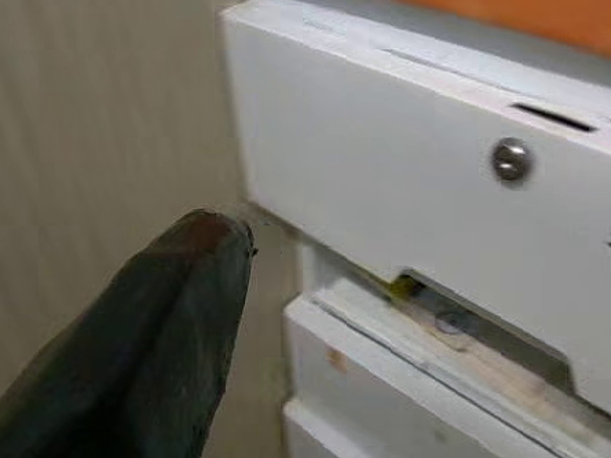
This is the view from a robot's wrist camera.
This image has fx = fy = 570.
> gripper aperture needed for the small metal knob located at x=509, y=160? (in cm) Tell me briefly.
Probably around 1.8 centimeters.
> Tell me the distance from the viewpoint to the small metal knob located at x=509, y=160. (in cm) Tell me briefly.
24.5 centimeters.
